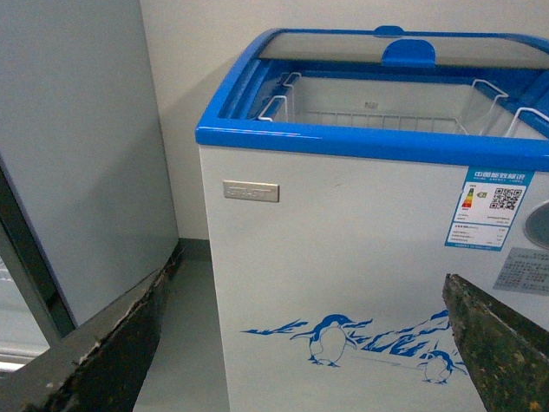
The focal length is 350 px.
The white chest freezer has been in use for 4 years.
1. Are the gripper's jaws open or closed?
The gripper's jaws are open, with a wide gap between them.
2. Out of the surface at (267, 229) and the surface at (263, 331), which is closer in?
surface at (267, 229)
3. At what distance from the camera does the surface at (2, 211) appear, in centimeters? Roughly is fine. Number only.
54
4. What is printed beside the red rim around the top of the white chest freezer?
The rim is blue, not red.
5. Which is further off, the surface at (392, 173) or the penguin decal located at (327, 339)?
penguin decal located at (327, 339)
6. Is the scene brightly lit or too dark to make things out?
The scene is lit well enough to make things out clearly.
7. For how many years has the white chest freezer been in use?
The white chest freezer has been in use for 4 years.
